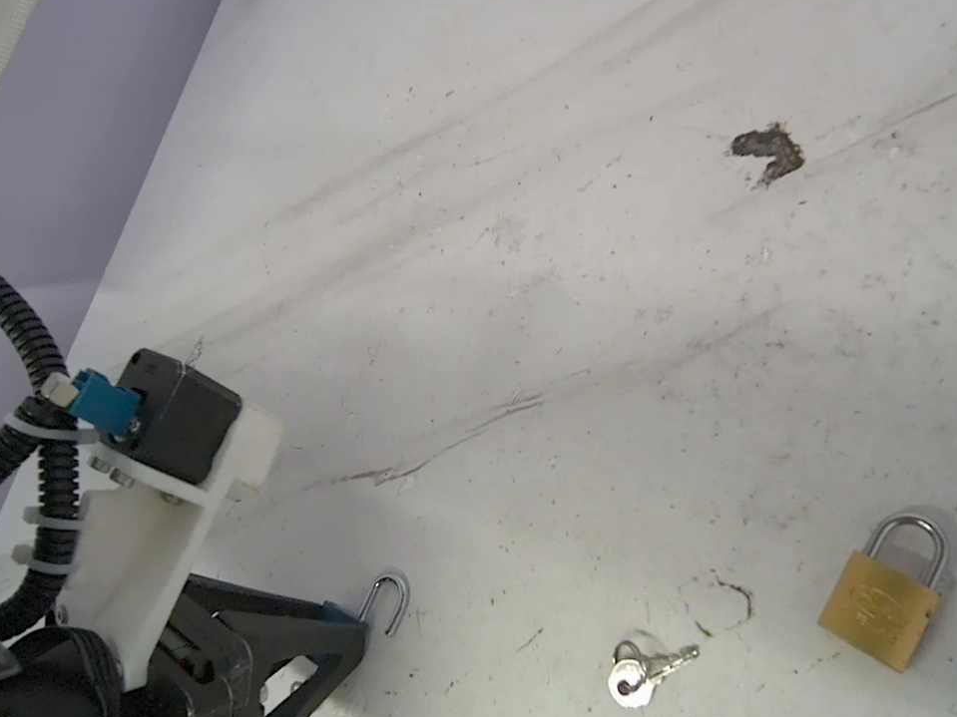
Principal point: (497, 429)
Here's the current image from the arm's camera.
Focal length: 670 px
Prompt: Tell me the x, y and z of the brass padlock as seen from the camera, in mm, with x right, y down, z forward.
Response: [113, 50, 195]

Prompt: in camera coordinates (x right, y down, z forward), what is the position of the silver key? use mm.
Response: [50, 83, 235]

